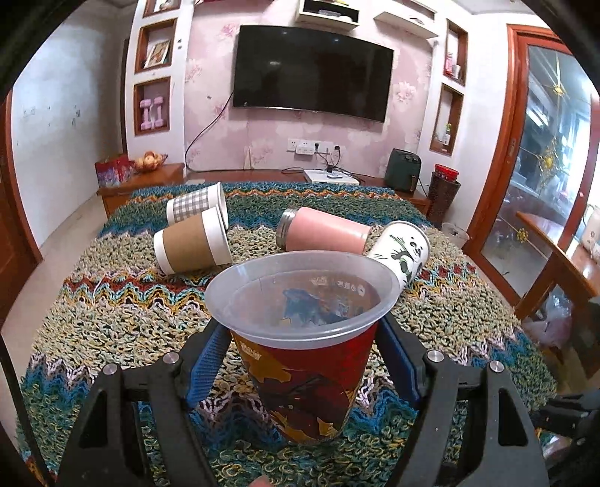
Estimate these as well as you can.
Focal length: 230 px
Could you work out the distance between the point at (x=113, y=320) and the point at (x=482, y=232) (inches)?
84.5 inches

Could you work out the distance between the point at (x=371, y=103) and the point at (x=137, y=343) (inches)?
69.6 inches

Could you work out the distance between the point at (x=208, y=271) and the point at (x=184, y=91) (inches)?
60.8 inches

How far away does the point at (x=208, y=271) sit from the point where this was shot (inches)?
10.1 inches

